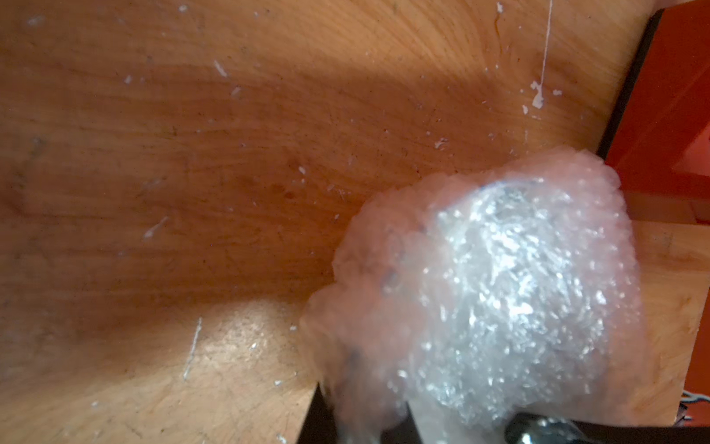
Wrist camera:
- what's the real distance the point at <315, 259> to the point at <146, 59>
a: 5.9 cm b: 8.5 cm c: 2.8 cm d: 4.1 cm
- b
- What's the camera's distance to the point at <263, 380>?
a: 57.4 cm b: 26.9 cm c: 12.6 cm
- c
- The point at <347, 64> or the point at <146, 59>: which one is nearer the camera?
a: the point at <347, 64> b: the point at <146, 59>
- b
